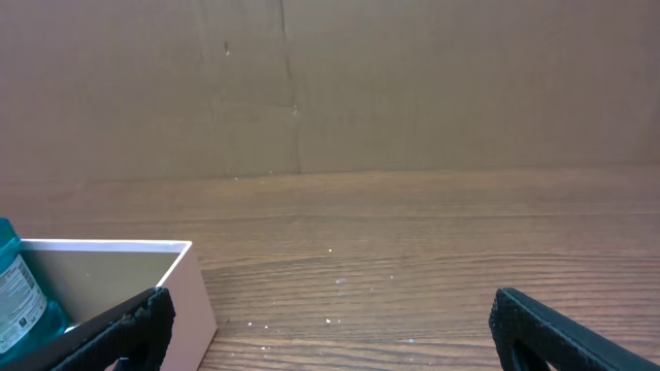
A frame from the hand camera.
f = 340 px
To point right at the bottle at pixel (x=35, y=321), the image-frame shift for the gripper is down.
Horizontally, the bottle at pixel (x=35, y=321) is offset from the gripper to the left.
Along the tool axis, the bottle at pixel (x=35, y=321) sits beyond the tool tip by 138mm.
